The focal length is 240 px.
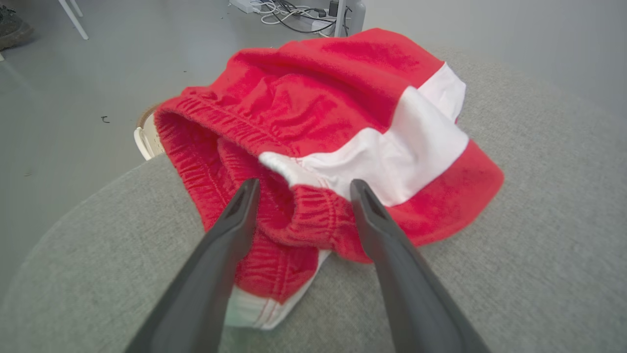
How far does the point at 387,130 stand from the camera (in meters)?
0.129

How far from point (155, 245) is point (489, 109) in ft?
0.967

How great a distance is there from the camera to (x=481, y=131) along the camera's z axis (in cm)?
20.2

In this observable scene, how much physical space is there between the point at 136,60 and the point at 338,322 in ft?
5.100

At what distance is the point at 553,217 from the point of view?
14.5 cm

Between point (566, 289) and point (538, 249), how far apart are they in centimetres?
2.2

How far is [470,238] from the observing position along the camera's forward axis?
13.7 centimetres

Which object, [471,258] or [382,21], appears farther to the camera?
[382,21]

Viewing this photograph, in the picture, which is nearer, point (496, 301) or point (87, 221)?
point (496, 301)

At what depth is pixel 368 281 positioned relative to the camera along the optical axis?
0.124m

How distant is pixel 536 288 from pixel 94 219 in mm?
257

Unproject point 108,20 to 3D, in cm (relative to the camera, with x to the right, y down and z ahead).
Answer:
(-141.9, -101.4, 157.2)

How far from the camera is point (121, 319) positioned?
120 mm

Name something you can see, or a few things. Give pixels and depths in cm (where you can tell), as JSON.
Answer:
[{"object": "power strip", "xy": [322, 26], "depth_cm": 141.5}, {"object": "red elastic waistband", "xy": [313, 215]}]

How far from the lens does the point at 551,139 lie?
0.651ft

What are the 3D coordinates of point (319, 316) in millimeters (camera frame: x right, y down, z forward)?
(2, 72, 115)

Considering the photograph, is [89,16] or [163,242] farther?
[89,16]

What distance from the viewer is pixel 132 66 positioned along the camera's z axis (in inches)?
45.09
